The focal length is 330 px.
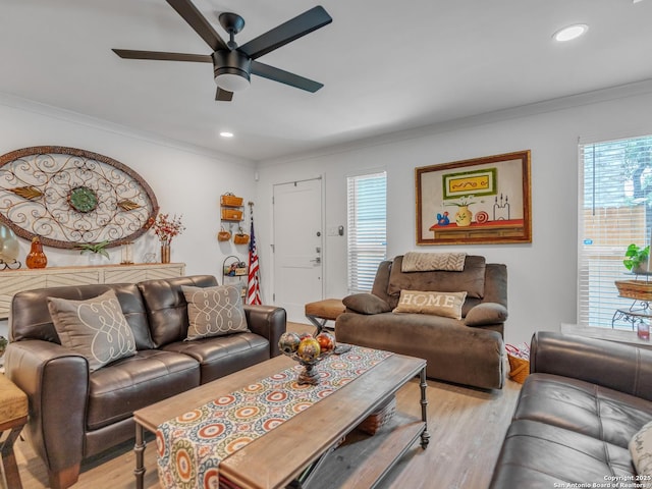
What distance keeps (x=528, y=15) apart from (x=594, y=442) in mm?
2283

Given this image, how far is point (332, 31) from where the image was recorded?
216 centimetres

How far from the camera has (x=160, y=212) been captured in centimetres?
423

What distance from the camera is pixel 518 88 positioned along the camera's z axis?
2990 mm

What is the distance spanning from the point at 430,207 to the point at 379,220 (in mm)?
683

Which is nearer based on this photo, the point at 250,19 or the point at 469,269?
the point at 250,19

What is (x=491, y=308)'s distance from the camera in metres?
2.71

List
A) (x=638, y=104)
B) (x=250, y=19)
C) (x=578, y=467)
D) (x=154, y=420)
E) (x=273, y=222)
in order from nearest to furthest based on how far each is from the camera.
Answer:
(x=578, y=467)
(x=154, y=420)
(x=250, y=19)
(x=638, y=104)
(x=273, y=222)

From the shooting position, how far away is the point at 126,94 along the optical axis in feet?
9.96

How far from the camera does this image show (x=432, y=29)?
7.06 ft

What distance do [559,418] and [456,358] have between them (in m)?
1.33

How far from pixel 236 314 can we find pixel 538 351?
2.08 metres

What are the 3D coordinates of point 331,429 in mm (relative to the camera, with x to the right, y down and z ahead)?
(21, 681, 1221)

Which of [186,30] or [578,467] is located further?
[186,30]

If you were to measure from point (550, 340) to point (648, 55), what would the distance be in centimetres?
237

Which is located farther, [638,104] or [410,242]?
[410,242]

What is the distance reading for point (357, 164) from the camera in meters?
4.50

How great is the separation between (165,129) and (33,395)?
3274mm

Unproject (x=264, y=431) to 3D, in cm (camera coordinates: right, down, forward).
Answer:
(-22, 68, 120)

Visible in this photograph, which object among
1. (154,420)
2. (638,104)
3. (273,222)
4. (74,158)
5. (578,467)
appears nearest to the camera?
(578,467)

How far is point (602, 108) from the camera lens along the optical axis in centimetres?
307

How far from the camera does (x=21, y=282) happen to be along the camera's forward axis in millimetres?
2887

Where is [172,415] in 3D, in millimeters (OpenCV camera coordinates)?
(-611, 680, 1321)
